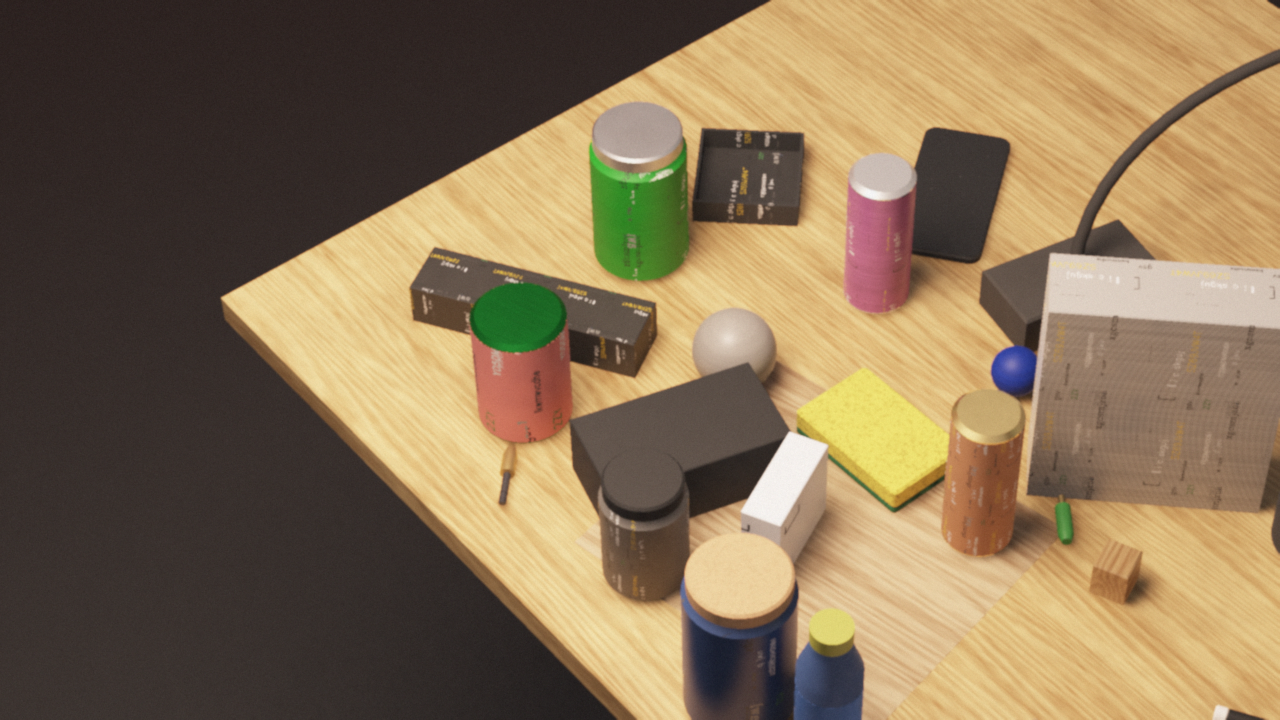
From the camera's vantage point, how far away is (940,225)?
2.204 metres

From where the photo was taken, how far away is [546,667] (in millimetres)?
2956

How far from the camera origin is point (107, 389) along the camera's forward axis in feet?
10.707

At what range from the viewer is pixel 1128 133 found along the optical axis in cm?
228.9

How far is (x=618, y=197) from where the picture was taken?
6.918 ft

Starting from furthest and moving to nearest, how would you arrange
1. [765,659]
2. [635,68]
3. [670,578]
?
[635,68] → [670,578] → [765,659]

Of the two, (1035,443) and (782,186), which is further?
(782,186)

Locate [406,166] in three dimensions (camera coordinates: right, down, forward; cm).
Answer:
(-31.0, -25.7, 352.9)

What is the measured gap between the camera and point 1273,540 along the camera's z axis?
1.965 m

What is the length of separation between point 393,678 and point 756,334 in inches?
40.94

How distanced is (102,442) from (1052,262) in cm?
161.7

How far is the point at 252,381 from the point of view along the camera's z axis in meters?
3.267

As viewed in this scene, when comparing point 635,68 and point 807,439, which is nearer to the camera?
point 807,439

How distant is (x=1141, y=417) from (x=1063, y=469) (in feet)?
0.266

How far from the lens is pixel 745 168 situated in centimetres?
226.6

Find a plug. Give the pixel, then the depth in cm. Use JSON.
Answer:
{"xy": [507, 472], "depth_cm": 202.9}

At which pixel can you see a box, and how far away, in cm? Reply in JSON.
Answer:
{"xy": [1156, 383], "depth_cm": 190.6}

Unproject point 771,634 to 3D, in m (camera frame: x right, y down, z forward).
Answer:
(0.088, 0.183, 1.777)

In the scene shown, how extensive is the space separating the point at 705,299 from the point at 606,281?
84mm
